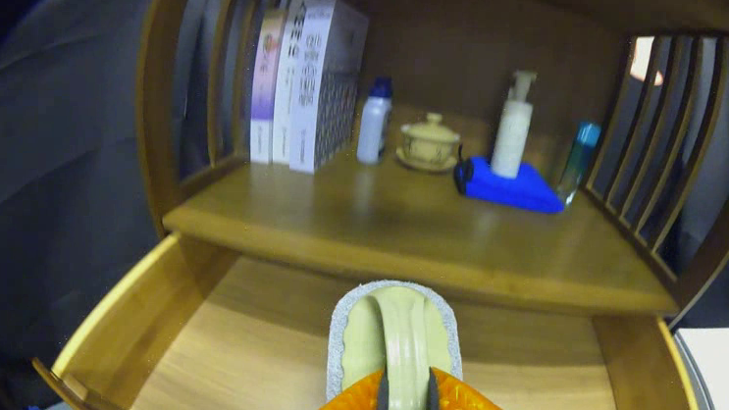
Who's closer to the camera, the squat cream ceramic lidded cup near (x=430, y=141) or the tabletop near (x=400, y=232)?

The tabletop.

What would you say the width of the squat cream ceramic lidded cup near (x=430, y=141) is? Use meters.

Somewhere near 0.080 meters.

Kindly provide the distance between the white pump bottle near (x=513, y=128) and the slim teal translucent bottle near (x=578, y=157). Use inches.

It comes to 4.4 inches.

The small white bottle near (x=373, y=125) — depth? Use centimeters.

I'd say 38.9 centimeters.

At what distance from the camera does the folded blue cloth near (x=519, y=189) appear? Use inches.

The depth is 15.4 inches.

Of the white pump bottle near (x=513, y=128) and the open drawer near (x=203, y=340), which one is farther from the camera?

Farther: the white pump bottle

